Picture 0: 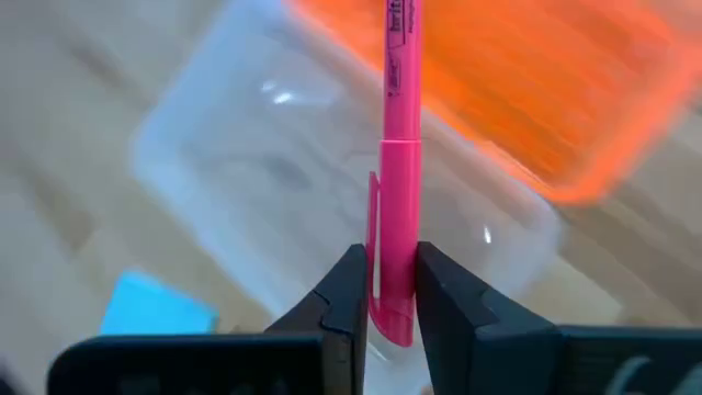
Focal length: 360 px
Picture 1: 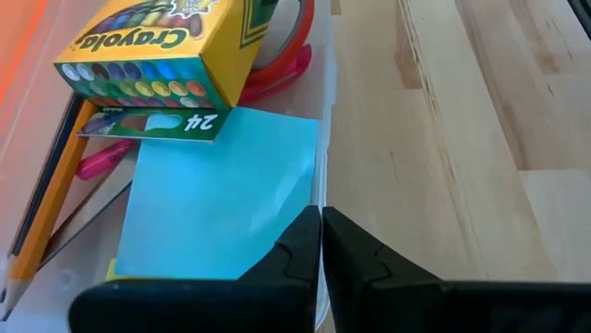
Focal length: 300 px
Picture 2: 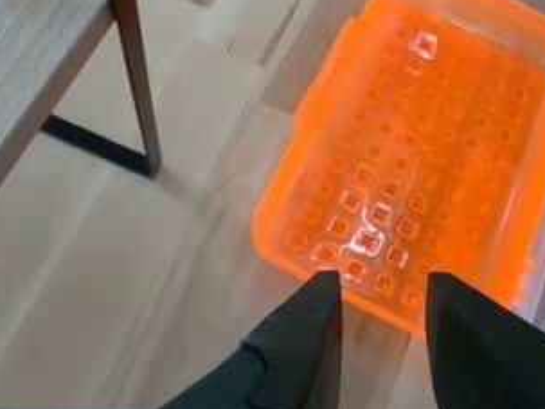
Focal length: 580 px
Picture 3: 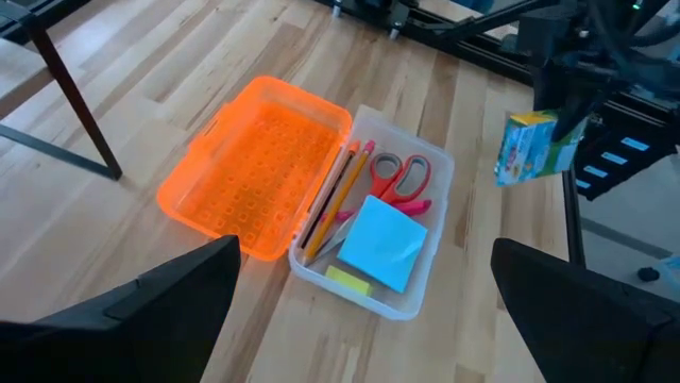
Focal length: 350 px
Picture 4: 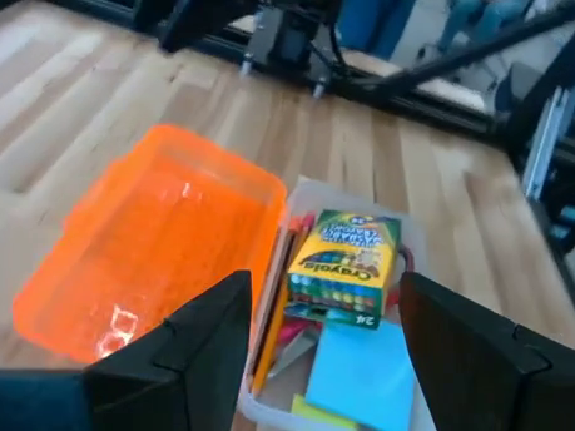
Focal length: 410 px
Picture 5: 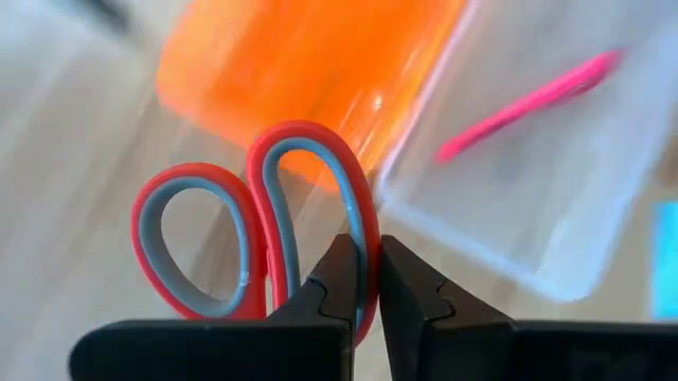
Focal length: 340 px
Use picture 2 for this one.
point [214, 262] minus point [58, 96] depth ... 12.9 cm
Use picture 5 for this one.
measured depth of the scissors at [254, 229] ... 11.2 cm
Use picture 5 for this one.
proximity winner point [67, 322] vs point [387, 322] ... point [387, 322]
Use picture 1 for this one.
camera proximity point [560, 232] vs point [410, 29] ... point [560, 232]
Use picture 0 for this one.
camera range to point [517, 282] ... 20.2 cm
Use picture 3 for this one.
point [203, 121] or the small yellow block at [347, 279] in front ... the small yellow block at [347, 279]
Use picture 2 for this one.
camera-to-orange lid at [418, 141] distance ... 34.2 cm
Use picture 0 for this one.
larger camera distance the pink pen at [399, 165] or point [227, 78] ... point [227, 78]
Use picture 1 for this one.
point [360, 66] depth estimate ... 19.9 cm
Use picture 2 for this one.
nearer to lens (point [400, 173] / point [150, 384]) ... point [150, 384]
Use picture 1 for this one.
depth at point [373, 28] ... 21.2 cm
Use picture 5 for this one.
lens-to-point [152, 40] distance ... 23.5 cm
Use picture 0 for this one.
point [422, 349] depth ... 20.9 cm
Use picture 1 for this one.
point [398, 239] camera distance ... 14.9 cm
